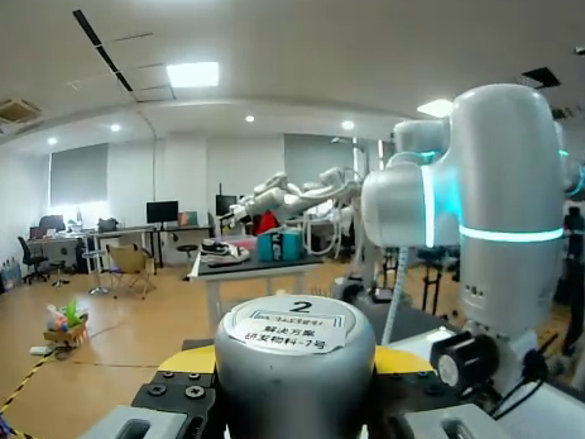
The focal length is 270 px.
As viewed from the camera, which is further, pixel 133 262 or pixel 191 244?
pixel 191 244

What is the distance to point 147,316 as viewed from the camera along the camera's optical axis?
2.377m

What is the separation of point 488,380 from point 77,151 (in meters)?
5.936

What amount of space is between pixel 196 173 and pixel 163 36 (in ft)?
9.951

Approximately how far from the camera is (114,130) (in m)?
3.677

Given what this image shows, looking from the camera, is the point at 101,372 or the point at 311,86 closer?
the point at 101,372

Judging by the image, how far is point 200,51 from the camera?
2.173 meters

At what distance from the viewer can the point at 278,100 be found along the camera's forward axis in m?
3.647

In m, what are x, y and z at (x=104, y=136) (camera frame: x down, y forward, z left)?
(-1.539, 3.761, 3.372)

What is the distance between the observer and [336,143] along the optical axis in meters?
5.165

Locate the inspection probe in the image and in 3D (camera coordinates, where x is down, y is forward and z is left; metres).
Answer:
(295,408), at (0.054, 0.063, 0.000)

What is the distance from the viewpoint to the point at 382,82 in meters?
3.035

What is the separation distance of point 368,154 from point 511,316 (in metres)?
5.278

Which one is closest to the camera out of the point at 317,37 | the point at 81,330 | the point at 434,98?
the point at 81,330

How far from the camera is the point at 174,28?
169.6 centimetres

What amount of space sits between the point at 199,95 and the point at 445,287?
13.635 ft

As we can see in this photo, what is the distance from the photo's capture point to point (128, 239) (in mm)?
4147

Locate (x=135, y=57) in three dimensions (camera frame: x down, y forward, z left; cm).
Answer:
(-163.6, 197.1, 156.7)
